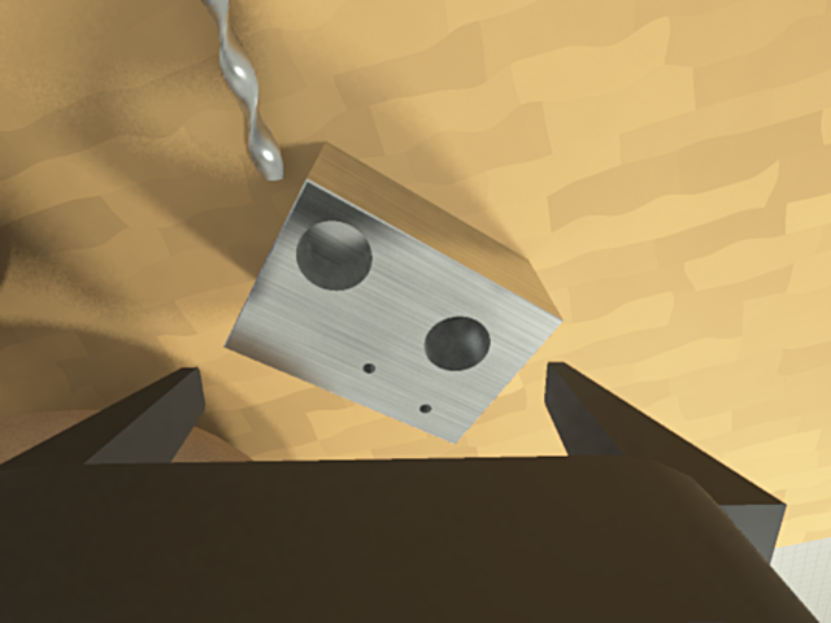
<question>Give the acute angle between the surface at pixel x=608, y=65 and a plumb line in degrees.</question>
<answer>~90°</answer>
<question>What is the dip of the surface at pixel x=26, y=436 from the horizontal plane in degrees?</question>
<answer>~68°</answer>
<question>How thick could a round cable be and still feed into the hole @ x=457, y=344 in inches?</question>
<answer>~0.9 in</answer>
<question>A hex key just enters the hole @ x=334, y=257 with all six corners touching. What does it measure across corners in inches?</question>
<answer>~0.9 in</answer>
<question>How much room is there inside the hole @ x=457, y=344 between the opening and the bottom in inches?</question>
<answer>~1.3 in</answer>
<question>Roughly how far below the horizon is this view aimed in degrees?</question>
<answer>~59°</answer>
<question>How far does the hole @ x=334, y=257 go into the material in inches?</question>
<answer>~0.8 in</answer>
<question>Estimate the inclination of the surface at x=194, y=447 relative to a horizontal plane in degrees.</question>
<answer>~59°</answer>
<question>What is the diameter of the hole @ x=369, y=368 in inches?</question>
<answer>~0.2 in</answer>
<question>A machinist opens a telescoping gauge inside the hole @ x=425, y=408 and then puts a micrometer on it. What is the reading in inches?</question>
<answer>~0.2 in</answer>
